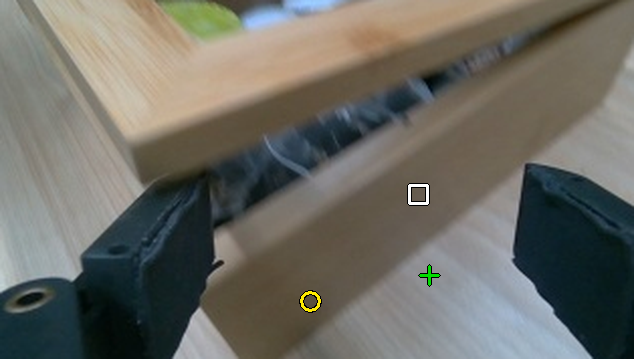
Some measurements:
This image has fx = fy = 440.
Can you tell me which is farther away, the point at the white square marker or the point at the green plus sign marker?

point at the green plus sign marker

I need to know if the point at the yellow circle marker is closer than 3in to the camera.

No.

